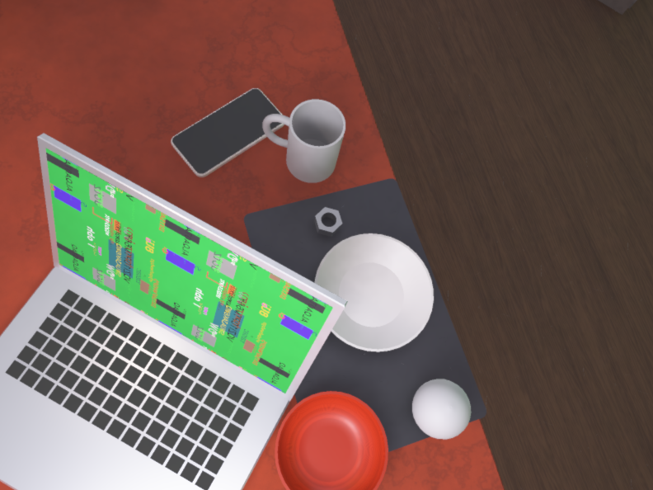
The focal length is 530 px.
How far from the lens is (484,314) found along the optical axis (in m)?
1.552

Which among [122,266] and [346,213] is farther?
[346,213]

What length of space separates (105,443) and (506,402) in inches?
46.74

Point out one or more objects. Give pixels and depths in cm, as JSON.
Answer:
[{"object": "nut", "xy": [327, 214], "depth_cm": 70.1}, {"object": "bowl", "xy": [331, 445], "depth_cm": 61.1}, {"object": "phone", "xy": [225, 133], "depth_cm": 72.6}, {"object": "laptop", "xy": [147, 345], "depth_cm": 61.7}]

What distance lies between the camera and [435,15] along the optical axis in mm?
1910

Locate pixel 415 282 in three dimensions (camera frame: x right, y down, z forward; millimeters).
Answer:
(115, 48, 679)

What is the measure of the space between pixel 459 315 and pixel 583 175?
2.214 feet

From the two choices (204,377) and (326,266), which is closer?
(204,377)

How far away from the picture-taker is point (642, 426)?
1496 mm

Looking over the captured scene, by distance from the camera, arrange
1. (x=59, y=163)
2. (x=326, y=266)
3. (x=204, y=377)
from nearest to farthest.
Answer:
1. (x=59, y=163)
2. (x=204, y=377)
3. (x=326, y=266)

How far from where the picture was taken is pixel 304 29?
811 mm

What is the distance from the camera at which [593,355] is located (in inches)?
60.95

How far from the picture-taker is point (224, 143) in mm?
721

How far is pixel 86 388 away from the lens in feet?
1.949

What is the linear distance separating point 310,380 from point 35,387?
30.9cm

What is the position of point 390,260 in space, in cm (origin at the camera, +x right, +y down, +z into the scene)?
(8.4, 2.0, 69.0)

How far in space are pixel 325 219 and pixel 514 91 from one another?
1399mm

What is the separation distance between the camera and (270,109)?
74.7 centimetres
